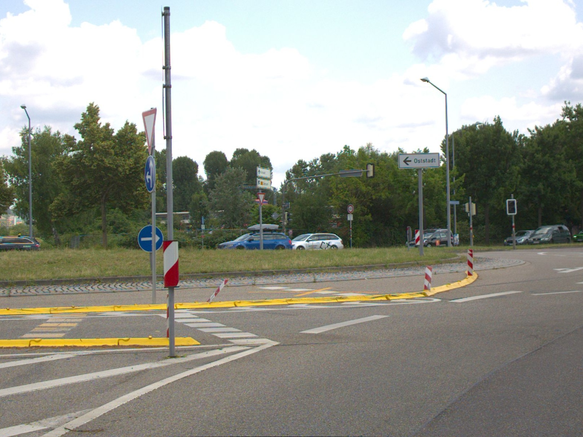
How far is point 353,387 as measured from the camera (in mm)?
11253

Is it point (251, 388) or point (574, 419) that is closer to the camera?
point (574, 419)

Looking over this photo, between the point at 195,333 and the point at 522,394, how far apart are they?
5.98 meters

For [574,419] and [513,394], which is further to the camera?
[513,394]

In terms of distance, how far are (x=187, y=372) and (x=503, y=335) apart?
532 cm

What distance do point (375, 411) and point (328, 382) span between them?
63.6 inches

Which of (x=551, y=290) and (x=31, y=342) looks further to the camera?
(x=551, y=290)

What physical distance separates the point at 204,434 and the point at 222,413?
897 millimetres

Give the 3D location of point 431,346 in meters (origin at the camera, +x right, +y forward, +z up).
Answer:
(1.66, 14.82, -1.50)

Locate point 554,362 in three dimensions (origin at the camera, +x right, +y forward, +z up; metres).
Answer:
(2.80, 13.36, -1.53)

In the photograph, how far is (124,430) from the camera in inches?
350

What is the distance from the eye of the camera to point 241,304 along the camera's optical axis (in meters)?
20.1

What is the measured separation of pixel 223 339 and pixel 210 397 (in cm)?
487

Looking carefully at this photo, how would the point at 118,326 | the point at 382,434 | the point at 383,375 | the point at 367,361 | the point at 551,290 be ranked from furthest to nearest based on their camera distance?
the point at 551,290 → the point at 118,326 → the point at 367,361 → the point at 383,375 → the point at 382,434

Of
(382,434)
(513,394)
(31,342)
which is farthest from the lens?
(31,342)

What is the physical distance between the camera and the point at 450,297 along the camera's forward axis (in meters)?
22.4

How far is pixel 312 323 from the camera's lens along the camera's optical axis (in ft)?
57.2

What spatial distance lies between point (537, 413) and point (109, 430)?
11.1ft

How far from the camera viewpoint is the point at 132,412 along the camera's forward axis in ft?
32.2

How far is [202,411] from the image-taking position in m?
9.89

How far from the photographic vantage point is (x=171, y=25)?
42.0 ft

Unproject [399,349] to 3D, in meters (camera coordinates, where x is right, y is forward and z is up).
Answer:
(1.24, 14.44, -1.51)

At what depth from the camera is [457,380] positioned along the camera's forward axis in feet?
38.8
